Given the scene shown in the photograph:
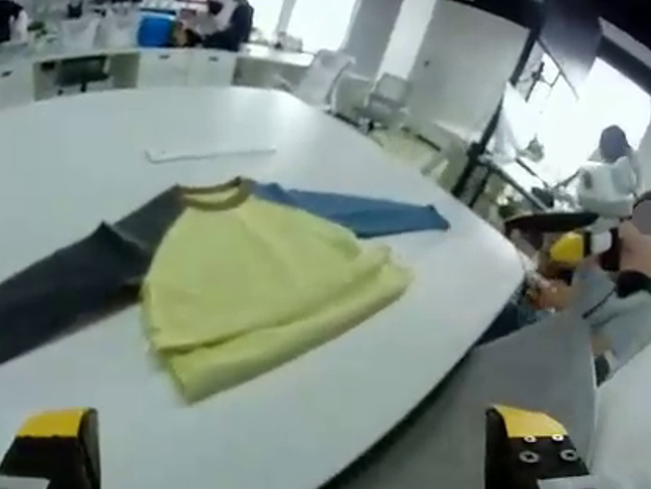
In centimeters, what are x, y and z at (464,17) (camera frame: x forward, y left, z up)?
(401.1, -229.1, 360.1)

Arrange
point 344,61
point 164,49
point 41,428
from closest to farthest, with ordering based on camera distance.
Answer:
point 41,428 → point 164,49 → point 344,61

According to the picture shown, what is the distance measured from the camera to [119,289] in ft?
1.003

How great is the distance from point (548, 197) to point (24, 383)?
113.1 cm

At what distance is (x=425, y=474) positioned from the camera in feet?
0.848

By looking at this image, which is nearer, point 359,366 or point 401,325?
point 359,366

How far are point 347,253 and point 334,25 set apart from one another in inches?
244.86

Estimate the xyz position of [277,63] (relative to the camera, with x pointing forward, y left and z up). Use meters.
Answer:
(2.733, 0.404, 1.692)

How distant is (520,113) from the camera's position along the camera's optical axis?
986mm

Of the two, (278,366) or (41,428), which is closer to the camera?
(41,428)

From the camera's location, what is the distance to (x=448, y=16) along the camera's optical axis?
4.158m

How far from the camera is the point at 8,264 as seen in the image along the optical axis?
261mm

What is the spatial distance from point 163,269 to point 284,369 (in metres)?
0.181

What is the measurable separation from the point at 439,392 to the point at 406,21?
4815 millimetres

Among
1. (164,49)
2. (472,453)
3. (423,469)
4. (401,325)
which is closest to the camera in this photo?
(423,469)

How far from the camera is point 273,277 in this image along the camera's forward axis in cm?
40.4

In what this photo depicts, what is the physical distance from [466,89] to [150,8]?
5.533m

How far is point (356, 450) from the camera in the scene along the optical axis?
0.260 meters

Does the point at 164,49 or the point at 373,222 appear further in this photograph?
the point at 164,49

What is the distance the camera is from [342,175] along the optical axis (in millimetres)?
746

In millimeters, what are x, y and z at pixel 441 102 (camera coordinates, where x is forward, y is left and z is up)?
(4777, -1893, 2294)

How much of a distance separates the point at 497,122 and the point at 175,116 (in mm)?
969

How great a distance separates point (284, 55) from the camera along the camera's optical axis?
327.6 centimetres
